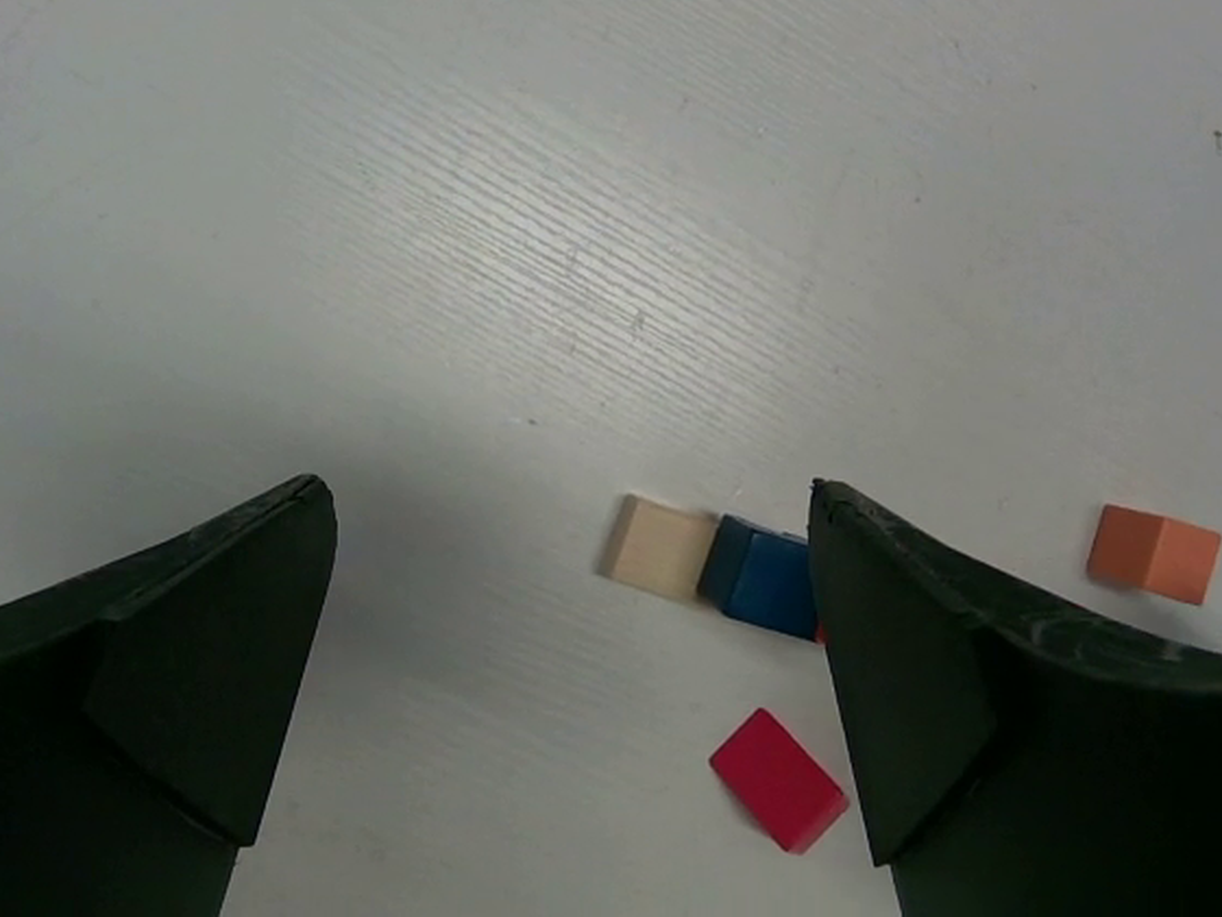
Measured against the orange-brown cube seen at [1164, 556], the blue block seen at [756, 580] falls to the left in the image.
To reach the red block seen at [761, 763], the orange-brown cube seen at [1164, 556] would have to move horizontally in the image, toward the left.
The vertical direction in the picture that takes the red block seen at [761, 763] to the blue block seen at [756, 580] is up.
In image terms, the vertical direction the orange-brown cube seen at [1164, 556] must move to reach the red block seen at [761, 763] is down.
